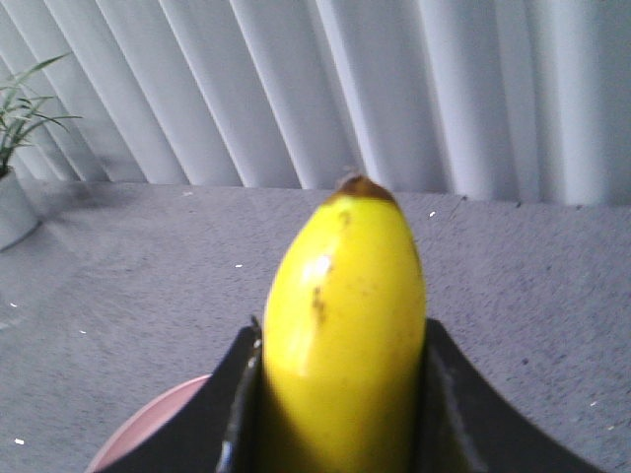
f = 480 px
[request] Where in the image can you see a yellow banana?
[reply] (345, 315)
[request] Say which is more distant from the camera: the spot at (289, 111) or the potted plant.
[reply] The potted plant
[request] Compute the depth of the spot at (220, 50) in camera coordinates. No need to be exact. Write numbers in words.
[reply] Twenty-eight inches
